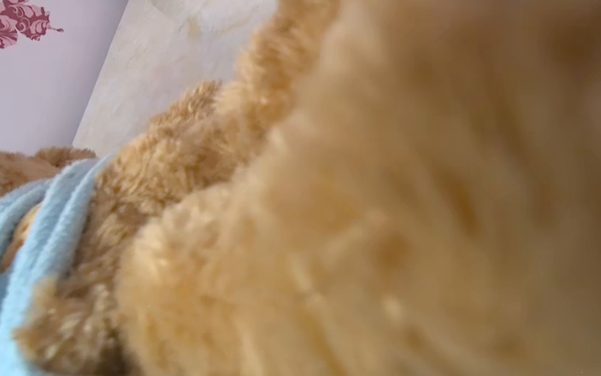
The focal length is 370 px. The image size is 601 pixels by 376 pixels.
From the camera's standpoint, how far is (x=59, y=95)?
666mm

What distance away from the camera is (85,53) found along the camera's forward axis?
699 mm

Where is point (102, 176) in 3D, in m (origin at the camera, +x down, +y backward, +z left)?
(-0.003, -0.094, 0.054)

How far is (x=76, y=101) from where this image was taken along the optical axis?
68.9 centimetres

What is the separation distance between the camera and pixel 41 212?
8.8 centimetres

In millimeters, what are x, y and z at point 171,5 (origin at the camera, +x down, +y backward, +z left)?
(-253, -541, 196)

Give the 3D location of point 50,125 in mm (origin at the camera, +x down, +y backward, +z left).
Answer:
(-114, -656, 487)

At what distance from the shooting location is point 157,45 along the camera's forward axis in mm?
524

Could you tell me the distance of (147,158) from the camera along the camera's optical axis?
0.092 m

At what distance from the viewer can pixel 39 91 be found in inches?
25.20

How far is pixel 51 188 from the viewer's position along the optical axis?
9.4cm

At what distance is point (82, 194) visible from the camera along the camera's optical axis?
0.293 feet
